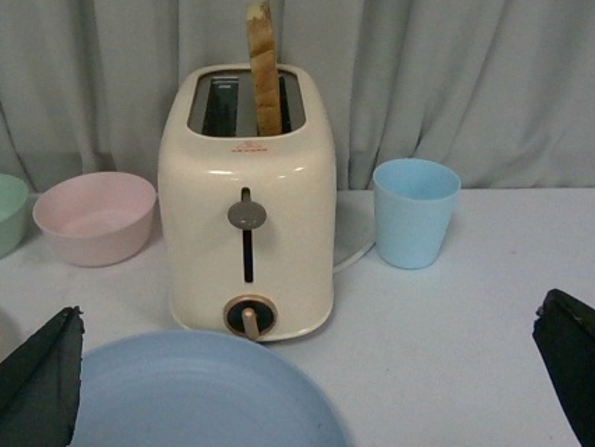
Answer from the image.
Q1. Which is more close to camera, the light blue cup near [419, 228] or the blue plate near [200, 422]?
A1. The blue plate is closer to the camera.

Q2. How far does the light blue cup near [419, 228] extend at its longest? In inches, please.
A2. 4.0 in, roughly.

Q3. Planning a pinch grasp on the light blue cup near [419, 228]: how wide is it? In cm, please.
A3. About 6.5 cm, judging by the image.

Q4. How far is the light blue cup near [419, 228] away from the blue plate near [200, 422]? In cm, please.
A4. 24.3 cm or so.

